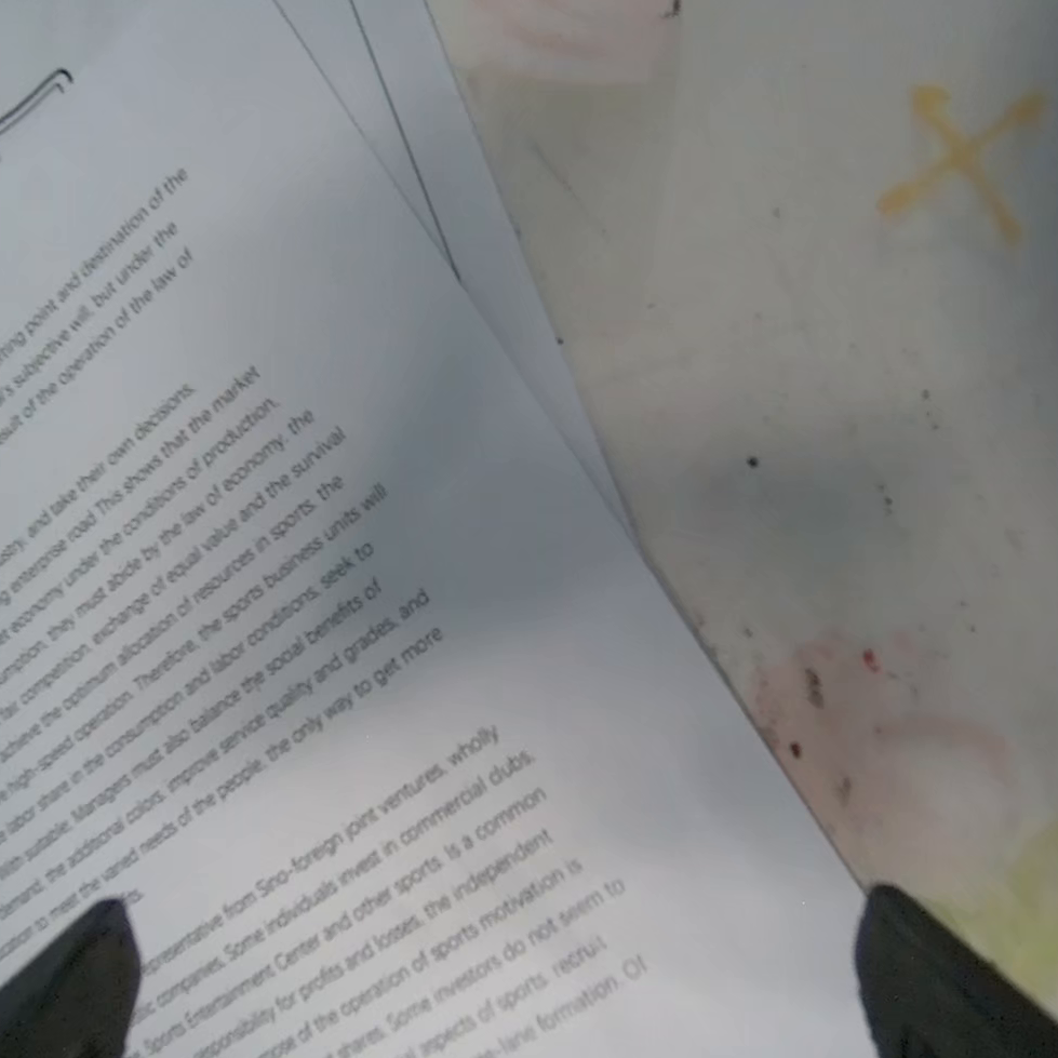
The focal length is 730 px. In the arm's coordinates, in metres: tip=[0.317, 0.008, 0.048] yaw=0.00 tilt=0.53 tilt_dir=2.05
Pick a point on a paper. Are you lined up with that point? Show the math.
Paper: at (219, 630)
Spot straight below the gripper: (529, 808)
Offset right in the image ≈ -0.062 m
Offset up in the image ≈ 0.028 m
Image right, in the arm's axes = (cos(yaw), sin(yaw)) = (cos(0.00), sin(0.00)) = (1.000, 0.000)
Image up, in the arm's axes = (-sin(yaw), cos(yaw)) = (0.000, 1.000)
Move = offset right · image right + offset up · image up = -0.062 · (1.000, 0.000) + 0.028 · (0.000, 1.000) = (-0.062, 0.028) m
Goal = tip + move = (0.317, 0.008) + (-0.062, 0.028) = (0.255, 0.036) m
Distance to move = √((-0.062)² + 0.028²) = 0.068 m
Lined up (within 0.02 m)? 0.068 ≥ 0.02, so no
